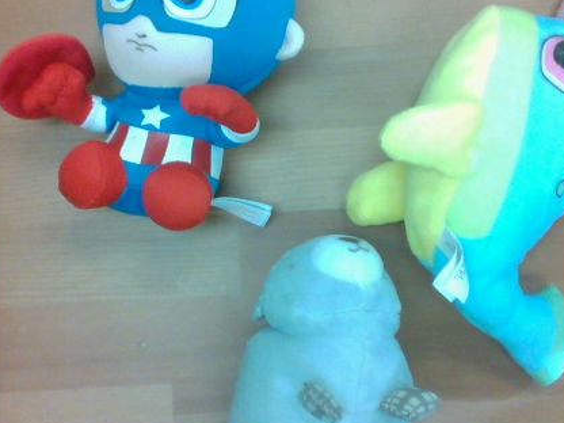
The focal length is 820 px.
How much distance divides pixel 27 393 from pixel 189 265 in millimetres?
112

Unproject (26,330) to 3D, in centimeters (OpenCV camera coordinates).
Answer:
(-14.2, 6.6, 46.3)

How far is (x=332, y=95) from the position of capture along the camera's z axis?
46.1 centimetres

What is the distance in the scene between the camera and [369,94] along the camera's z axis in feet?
1.509

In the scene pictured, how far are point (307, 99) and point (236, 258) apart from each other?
98 mm

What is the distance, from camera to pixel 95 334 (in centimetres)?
46.1

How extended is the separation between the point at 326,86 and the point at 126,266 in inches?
5.94

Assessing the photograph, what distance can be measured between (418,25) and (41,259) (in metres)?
0.249

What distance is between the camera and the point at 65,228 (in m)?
0.466

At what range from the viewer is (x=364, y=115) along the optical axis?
0.460 m

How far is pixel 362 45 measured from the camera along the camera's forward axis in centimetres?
46.1

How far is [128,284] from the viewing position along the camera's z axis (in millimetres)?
462

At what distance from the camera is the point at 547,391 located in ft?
1.461

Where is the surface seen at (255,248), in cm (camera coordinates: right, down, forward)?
(-1.5, 2.1, 45.9)

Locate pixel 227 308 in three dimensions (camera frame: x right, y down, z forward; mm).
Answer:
(-30, 54, 458)

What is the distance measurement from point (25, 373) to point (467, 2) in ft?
1.054

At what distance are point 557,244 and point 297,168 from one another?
14.8cm

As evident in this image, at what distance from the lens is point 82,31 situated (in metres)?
0.474
